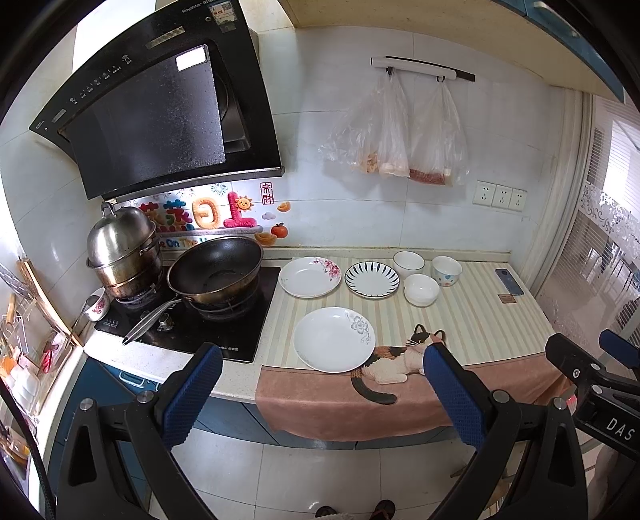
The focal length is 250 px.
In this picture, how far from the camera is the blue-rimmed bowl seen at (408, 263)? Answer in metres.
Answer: ~0.817 m.
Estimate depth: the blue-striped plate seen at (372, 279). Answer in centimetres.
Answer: ~81.3 cm.
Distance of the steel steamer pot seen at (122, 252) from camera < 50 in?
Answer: Yes.
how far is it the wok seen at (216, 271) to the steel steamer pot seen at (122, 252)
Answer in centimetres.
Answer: ~33.3 cm.
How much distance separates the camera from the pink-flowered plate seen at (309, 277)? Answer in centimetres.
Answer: ~83.4 cm.
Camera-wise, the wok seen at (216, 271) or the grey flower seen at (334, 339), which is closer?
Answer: The grey flower.
